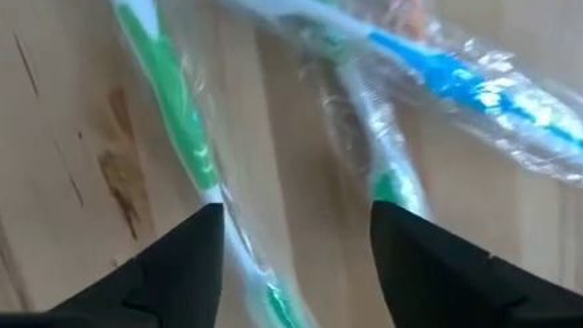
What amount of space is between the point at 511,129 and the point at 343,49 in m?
0.066

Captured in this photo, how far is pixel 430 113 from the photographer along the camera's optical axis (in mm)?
157

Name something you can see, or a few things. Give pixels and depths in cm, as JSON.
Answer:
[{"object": "green-handled brush", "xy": [167, 75], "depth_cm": 13.0}]

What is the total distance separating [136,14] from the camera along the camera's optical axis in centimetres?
12.3

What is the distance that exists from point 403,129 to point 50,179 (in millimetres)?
121

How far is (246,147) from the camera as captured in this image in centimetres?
14.6

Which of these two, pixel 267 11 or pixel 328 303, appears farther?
pixel 328 303

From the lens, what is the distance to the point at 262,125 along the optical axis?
14.6 cm

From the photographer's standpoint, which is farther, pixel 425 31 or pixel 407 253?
pixel 425 31

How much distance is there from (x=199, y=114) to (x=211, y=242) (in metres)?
0.064

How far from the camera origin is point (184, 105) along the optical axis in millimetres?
133

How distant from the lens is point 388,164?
15.1 cm

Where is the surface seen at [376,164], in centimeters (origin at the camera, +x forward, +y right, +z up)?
(15.3, 2.9, 0.0)

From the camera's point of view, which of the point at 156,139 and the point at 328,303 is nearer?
the point at 156,139

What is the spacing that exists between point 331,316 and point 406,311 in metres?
0.082

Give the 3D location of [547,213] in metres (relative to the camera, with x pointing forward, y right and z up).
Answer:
(0.174, 0.099, -0.019)

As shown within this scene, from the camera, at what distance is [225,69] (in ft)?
0.457

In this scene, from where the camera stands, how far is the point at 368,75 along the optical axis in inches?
5.73
